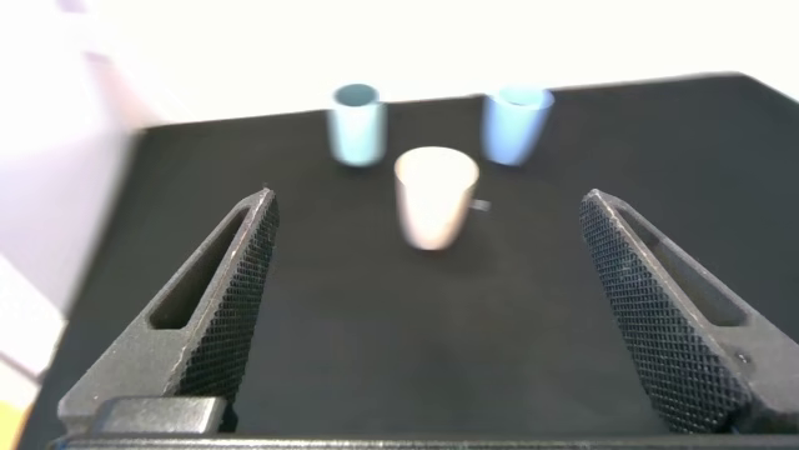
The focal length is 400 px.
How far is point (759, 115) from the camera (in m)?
0.735
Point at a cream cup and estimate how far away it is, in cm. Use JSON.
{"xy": [436, 198], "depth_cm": 41.3}
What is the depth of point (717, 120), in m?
0.715
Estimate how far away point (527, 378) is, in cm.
37.1
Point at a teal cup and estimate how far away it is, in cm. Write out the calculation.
Pixel: (358, 123)
Edge pixels: (357, 84), (357, 166)
Size in the image = 166 - 84 = 82 px
True size ~ 11.6 cm
Distance from the camera = focal length * true size / size in the image = 400 * 11.6 / 82 = 56.6 cm
